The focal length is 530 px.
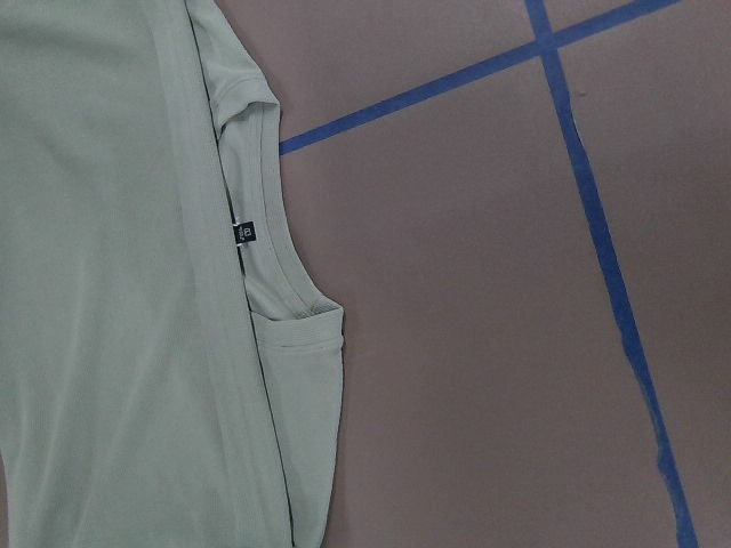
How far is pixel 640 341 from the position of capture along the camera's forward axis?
0.30 metres

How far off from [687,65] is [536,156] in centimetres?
9.4

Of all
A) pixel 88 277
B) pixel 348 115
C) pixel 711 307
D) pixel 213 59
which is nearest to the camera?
pixel 711 307

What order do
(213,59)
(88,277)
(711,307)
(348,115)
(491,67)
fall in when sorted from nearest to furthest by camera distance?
(711,307), (491,67), (348,115), (213,59), (88,277)

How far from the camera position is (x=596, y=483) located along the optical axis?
30.7 cm

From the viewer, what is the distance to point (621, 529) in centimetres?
30.2

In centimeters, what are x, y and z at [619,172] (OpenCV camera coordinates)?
(14.8, -5.8, 30.9)

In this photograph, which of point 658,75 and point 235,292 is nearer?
point 658,75

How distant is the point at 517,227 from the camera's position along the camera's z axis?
1.073 ft

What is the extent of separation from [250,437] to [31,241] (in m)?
0.27

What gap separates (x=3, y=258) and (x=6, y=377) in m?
0.11

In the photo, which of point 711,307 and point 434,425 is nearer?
point 711,307

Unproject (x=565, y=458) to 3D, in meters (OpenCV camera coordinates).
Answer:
(0.118, 0.111, 0.313)

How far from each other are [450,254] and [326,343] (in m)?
0.10

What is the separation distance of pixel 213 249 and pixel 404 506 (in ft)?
0.74

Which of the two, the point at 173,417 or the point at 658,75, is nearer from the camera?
the point at 658,75

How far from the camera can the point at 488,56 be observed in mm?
338

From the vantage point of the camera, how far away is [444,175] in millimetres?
343

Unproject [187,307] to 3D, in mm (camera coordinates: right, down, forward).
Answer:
(-138, 27, 406)

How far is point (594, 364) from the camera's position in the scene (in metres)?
0.31

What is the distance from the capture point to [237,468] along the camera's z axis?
0.39 metres

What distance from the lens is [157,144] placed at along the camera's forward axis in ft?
1.38

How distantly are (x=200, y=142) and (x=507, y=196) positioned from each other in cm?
23.3
